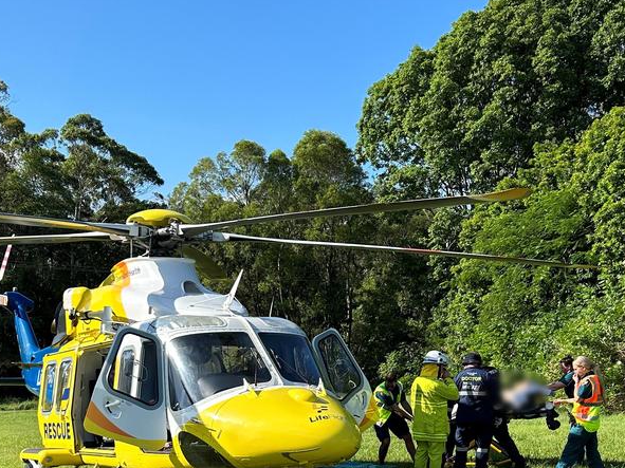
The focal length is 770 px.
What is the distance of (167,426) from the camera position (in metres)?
7.43

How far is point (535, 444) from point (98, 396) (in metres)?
7.40

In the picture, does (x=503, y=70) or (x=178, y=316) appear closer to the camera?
(x=178, y=316)

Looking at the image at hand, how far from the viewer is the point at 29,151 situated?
37.7 metres

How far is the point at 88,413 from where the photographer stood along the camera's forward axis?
8.48 meters

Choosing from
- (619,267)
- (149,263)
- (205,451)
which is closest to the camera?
(205,451)

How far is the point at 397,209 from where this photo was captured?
346 inches

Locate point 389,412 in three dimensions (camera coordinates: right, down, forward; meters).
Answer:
(1.06, 2.47, 10.61)

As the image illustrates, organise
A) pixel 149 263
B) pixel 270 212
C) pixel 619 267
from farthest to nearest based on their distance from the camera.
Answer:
pixel 270 212 > pixel 619 267 > pixel 149 263

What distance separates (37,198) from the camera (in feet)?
122

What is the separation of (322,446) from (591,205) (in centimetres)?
2129

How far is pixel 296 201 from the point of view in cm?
3607

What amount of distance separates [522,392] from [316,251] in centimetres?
2883

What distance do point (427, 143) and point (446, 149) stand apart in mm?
1071

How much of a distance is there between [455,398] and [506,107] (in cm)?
2350

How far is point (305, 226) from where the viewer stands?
3563cm

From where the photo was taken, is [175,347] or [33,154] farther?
[33,154]

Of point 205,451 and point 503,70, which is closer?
point 205,451

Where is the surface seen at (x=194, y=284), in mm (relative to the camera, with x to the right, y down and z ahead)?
(-1494, 640, 9589)

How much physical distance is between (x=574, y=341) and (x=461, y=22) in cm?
1708

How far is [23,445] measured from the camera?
16.3 m

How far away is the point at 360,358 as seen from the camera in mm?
36710

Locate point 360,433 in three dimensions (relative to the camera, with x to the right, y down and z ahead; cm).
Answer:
(45, 192, 732)
